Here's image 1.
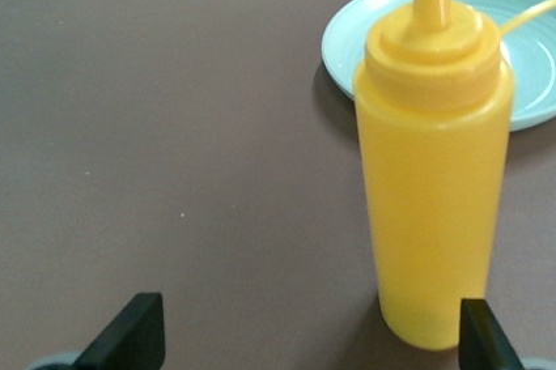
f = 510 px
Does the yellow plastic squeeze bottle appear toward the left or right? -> Right.
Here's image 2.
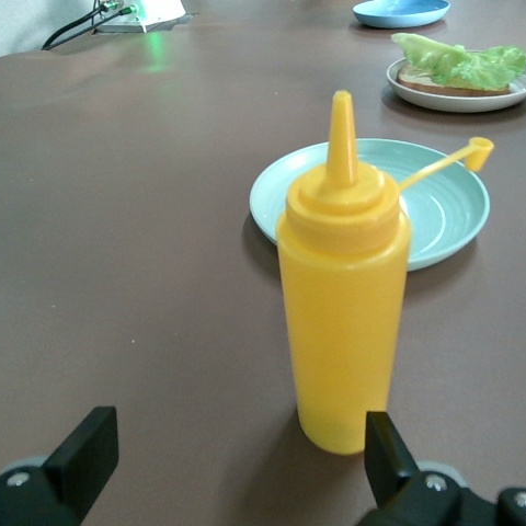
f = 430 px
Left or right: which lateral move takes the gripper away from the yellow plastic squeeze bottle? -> Left.
